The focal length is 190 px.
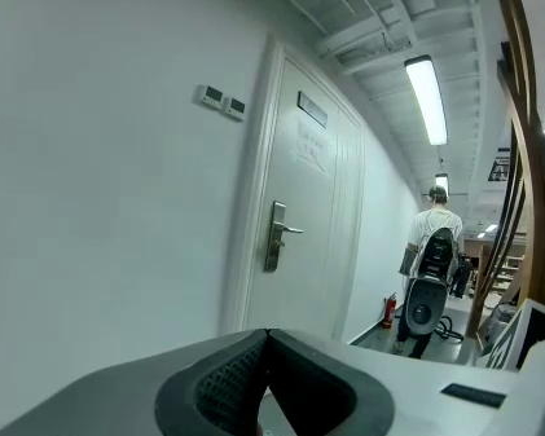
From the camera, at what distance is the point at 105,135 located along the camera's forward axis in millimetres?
512

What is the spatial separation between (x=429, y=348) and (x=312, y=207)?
93.54 inches

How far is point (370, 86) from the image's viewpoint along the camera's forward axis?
6.245 ft

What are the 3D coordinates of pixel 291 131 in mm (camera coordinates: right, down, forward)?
(115, -511, 1110)

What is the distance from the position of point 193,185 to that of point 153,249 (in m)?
0.284

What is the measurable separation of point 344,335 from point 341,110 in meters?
2.058

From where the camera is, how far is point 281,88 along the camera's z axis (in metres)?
1.059

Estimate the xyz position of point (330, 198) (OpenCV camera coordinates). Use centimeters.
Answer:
(41.8, -14.3, 138.2)

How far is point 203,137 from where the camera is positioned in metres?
0.756

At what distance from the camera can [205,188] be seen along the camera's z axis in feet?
2.508

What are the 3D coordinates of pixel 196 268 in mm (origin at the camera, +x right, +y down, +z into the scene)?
(-305, 199, 730)

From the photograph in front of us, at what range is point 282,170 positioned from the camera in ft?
3.478

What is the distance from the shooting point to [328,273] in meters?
1.383

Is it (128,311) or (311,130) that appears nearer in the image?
(128,311)

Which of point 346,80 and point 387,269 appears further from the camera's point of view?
point 387,269

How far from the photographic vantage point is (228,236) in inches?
32.82

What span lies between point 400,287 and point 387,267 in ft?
4.215

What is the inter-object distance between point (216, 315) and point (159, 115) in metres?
0.851

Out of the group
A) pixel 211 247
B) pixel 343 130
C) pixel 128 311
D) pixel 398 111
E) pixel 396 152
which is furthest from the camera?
pixel 396 152

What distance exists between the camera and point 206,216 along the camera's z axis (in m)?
0.766

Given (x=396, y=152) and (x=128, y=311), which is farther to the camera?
(x=396, y=152)

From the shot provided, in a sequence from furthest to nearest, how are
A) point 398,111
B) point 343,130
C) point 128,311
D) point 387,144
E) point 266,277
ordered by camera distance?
point 387,144 → point 398,111 → point 343,130 → point 266,277 → point 128,311

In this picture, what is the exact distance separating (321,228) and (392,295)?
2.361m
